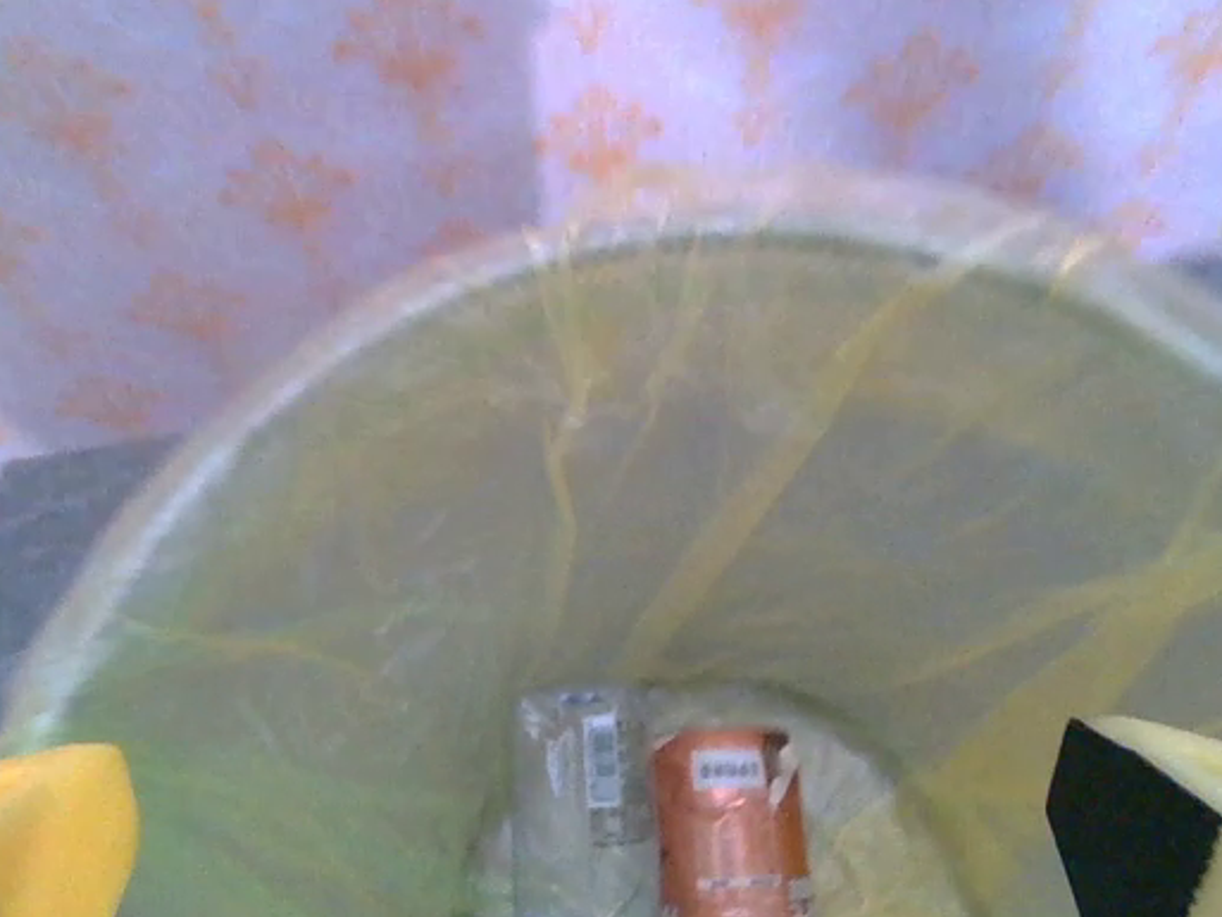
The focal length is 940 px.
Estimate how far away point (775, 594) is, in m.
0.336
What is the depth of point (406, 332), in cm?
21.7
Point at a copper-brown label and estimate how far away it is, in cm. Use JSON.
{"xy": [739, 906], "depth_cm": 33.5}
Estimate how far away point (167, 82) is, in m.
0.367
